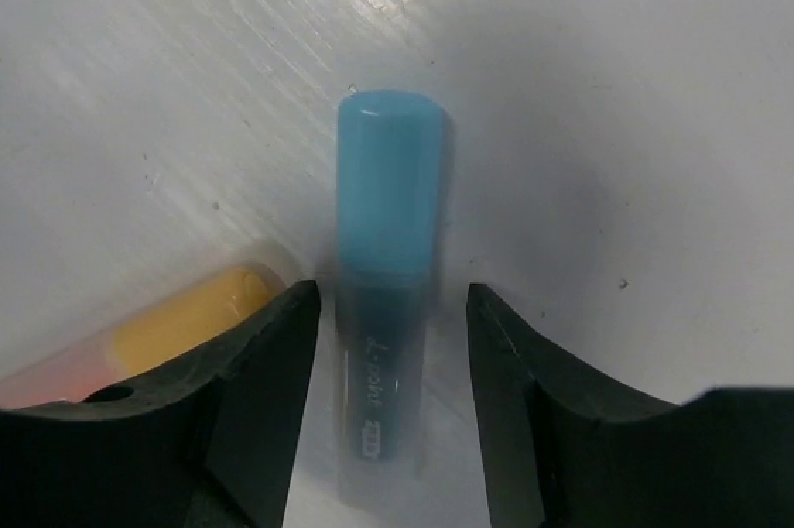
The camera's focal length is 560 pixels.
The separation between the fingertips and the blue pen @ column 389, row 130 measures 2 inches.
